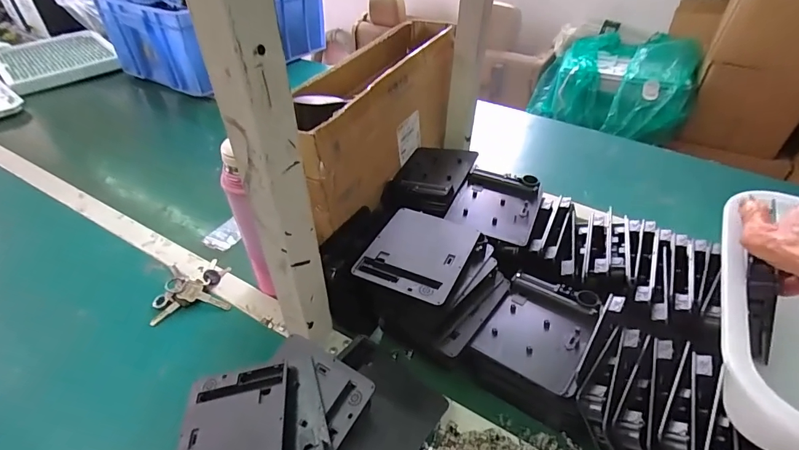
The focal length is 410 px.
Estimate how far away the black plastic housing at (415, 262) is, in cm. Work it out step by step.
Endpoints: (351, 271), (480, 233)
True span ≈ 16.4 cm
Span in pixels = √((480 − 351)² + (271 − 233)²) = 134 px
Depth = focal length × true span / span in pixels = 410 × 16.4 / 134 = 50.2 cm
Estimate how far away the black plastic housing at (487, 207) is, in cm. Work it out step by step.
Endpoints: (456, 194), (535, 220)
True span ≈ 11.6 cm
Span in pixels = √((535 − 456)² + (220 − 194)²) = 83 px
Depth = focal length × true span / span in pixels = 410 × 11.6 / 83 = 57.3 cm
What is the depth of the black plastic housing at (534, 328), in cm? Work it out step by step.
Endpoints: (476, 334), (576, 390)
True span ≈ 12.7 cm
Span in pixels = √((576 − 476)² + (390 − 334)²) = 115 px
Depth = focal length × true span / span in pixels = 410 × 12.7 / 115 = 45.3 cm
